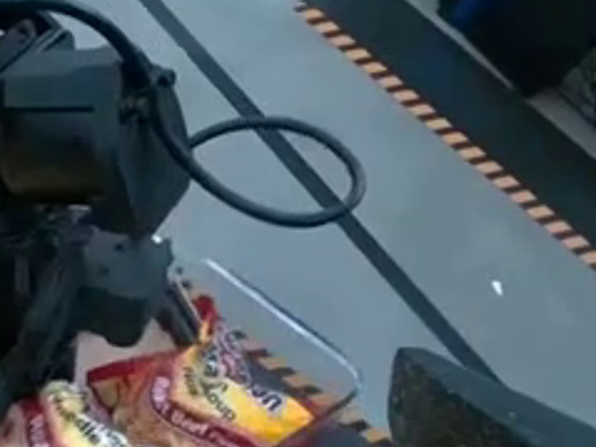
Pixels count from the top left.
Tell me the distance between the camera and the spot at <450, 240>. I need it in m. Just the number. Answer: 2.30
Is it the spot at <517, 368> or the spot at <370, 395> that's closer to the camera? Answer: spot at <370, 395>
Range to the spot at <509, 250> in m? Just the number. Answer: 2.40
